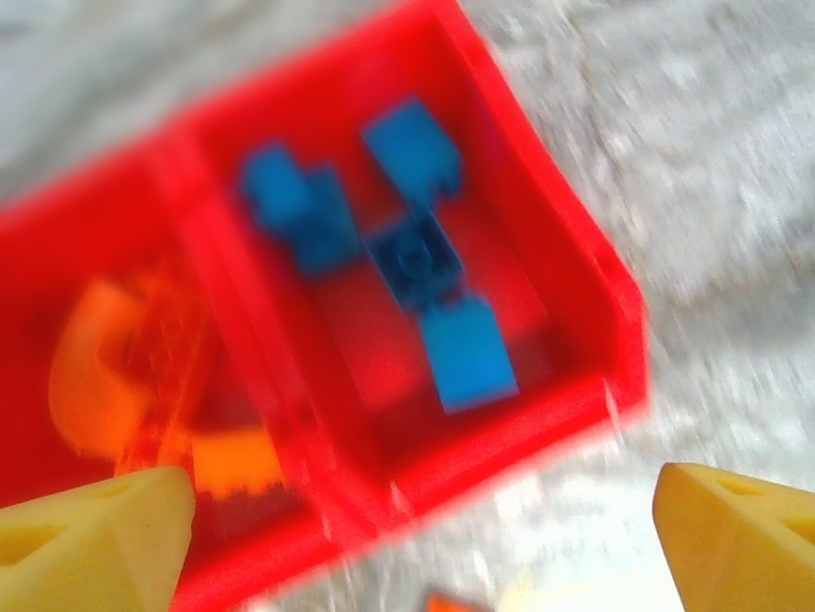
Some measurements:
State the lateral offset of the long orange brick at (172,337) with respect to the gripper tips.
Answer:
left: 11.4 cm
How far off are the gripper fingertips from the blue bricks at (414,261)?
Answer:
12.6 cm
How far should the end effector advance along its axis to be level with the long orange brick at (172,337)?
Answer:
13.1 cm
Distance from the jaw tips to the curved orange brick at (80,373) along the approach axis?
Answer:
11.5 cm
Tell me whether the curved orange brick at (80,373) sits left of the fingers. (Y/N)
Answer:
Y
